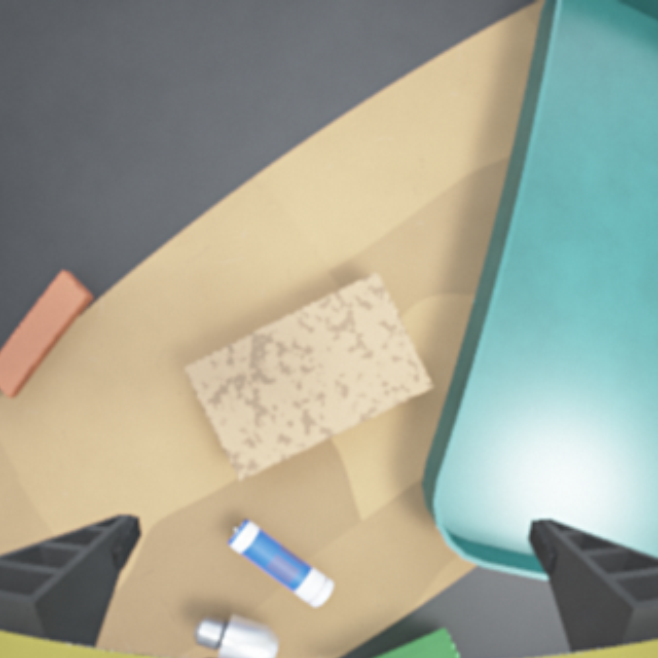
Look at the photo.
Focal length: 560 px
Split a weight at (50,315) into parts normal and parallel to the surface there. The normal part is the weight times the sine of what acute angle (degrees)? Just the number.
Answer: 90
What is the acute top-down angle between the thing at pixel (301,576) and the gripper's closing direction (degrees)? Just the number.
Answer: 38
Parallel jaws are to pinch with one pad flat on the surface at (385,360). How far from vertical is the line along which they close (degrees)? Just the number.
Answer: 0
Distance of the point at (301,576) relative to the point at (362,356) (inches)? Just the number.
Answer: 4
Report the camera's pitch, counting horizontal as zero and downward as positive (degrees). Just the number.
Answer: 88
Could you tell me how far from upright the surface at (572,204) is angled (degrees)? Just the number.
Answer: 90
